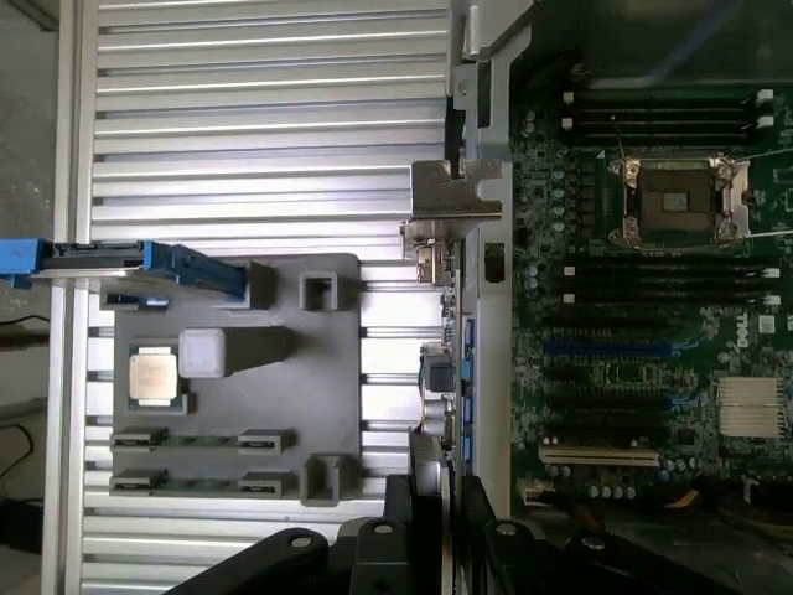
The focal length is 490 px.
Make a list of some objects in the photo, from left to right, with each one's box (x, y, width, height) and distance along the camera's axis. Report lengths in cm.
blue plastic bracket: [144, 242, 103, 59], 28.4 cm
green computer motherboard: [512, 88, 281, 413], 37.7 cm

